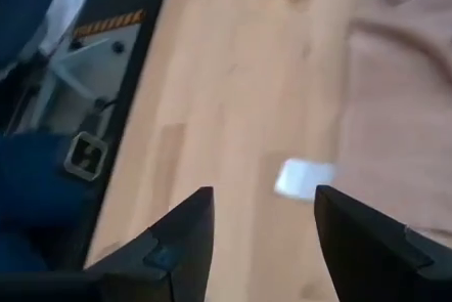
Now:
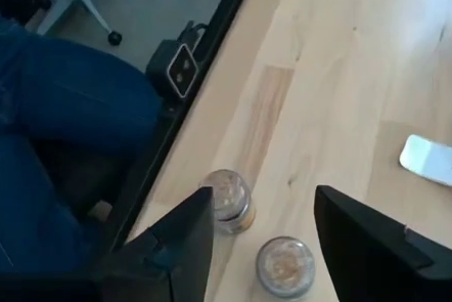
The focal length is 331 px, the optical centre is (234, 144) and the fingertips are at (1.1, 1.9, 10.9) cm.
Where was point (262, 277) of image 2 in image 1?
out of view
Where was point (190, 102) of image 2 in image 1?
[108, 176]
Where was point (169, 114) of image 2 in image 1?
[88, 194]
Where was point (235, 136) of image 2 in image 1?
[144, 198]
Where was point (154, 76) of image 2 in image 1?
[60, 171]
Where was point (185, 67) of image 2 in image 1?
[87, 153]
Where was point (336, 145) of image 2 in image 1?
[226, 187]
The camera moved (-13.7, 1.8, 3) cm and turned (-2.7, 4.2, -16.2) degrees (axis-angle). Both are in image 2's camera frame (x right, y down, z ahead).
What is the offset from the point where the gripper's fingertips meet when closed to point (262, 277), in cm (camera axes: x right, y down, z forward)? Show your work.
Same point in image 1: out of view, so can't triangulate
Estimated depth ~ 21.0 cm
Right of the camera = (x - centre x) * depth / focal length = (262 - 234) * 21.0 / 331 = 1.8 cm
Down from the camera = (y - centre y) * depth / focal length = (277 - 144) * 21.0 / 331 = 8.4 cm
From the fingertips = (right, down, depth) - fingertips = (1.8, 8.4, 21.0) - (1.1, 1.9, 10.9) = (0.7, 6.5, 10.1) cm
Is that point where the fingertips would close? no
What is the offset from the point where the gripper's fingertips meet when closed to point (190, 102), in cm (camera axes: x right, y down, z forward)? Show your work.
Same point in image 1: (108, 176)
Lens distortion: small
Corrected for the turn = (108, 176) rotated by (2.7, -4.2, 16.2) degrees = (78, 120)
Disparity in x = 78 - 190 = -112 px
Pixels from centre = 78 - 234 = -156 px
Depth = (focal length * move right - pixels from centre * move ahead) / disparity = (331 * (-13.7) - (-156) * 3) / (-112) = (-4534.7 - (-468)) / (-112) = -4066.7 / (-112) = 36.3 cm
Right of the camera = (x - centre x) * depth / focal length = (190 - 234) * 36.3 / 331 = -4.8 cm
Down from the camera = (y - centre y) * depth / focal length = (102 - 144) * 36.3 / 331 = -4.6 cm
From the fingertips = (right, down, depth) - fingertips = (-4.8, -4.6, 36.3) - (1.1, 1.9, 10.9) = (-5.9, -6.5, 25.4) cm
Is that point where the fingertips would close? no
